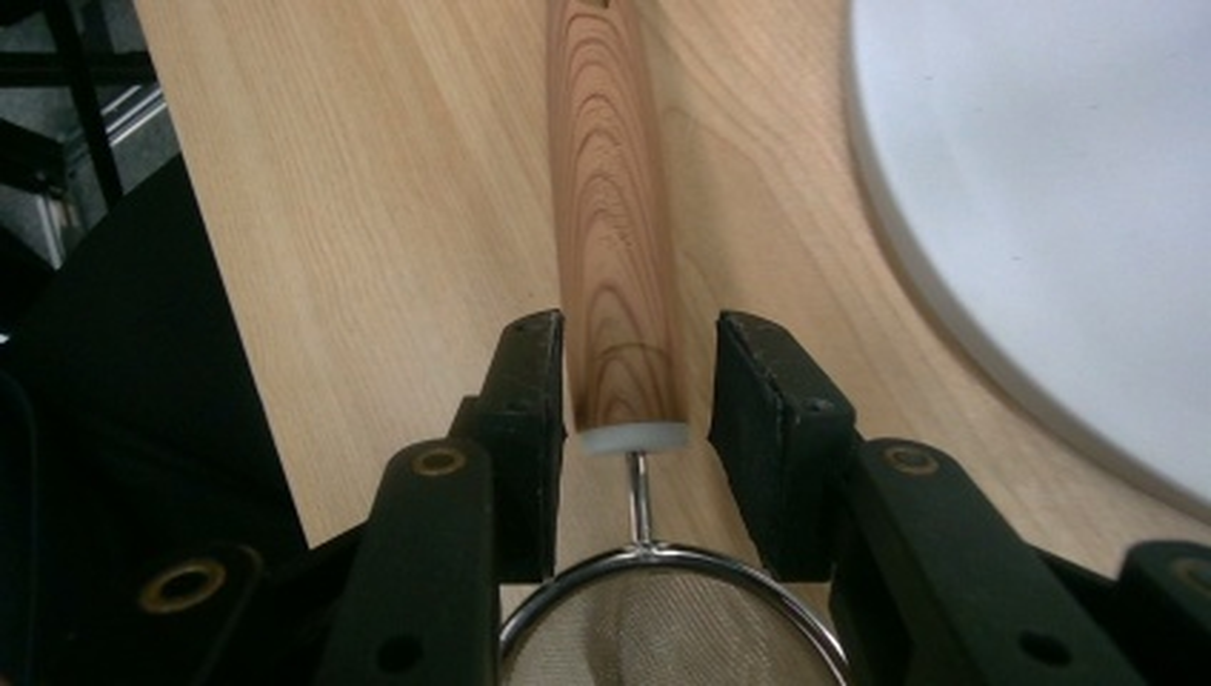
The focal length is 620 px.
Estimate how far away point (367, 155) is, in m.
0.164
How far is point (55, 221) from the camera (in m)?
1.007
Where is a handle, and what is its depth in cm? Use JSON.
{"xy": [606, 175], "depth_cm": 12.1}
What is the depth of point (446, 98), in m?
0.159
